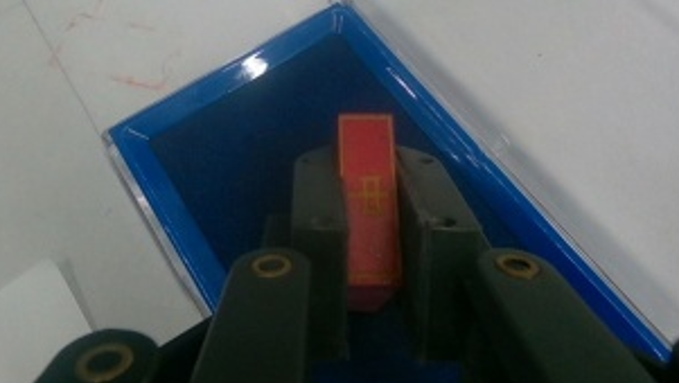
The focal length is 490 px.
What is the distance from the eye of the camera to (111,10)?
170 millimetres

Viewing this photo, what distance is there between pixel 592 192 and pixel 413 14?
83 millimetres

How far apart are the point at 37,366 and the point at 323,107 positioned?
4.09 inches

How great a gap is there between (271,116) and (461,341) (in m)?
0.08

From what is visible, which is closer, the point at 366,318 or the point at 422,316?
the point at 422,316

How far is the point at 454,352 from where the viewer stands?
0.262ft

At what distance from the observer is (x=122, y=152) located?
0.13m

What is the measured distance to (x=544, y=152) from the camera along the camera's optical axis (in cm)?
15.4

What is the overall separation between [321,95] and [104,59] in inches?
3.16

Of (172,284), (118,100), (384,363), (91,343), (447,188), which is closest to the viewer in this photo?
(91,343)

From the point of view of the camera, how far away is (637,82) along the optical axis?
163 mm

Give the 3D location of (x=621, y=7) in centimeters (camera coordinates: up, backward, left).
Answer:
(6.6, -17.4, -10.0)

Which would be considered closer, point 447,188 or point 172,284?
point 447,188

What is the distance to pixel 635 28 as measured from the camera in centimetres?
17.1

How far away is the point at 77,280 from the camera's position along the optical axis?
137mm

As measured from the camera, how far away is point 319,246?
0.257 ft

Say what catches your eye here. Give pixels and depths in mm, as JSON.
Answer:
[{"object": "red block", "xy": [368, 215], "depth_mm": 92}, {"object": "blue tray", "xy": [190, 129], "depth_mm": 136}]

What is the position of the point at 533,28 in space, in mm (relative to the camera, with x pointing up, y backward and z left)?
(57, -170, -68)
